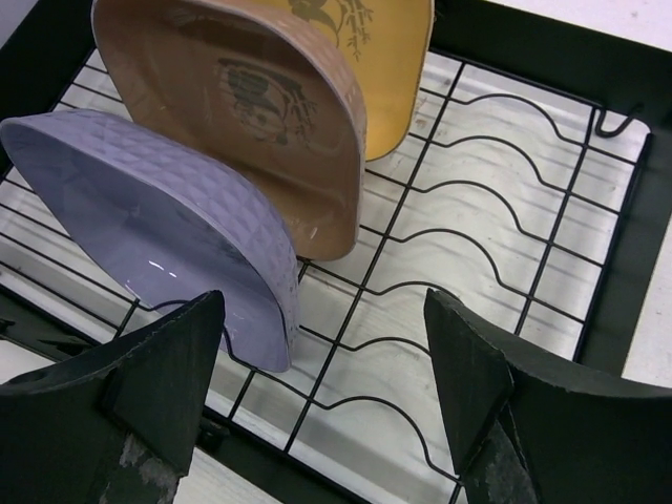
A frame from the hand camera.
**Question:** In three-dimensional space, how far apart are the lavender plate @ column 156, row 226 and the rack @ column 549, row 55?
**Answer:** Somewhere around 10.0 inches.

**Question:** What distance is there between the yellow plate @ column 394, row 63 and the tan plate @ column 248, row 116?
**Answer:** That's roughly 3.3 inches.

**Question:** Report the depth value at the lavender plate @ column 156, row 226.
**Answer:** Around 9.0 inches.

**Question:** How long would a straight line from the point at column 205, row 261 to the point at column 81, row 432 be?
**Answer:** approx 6.8 inches

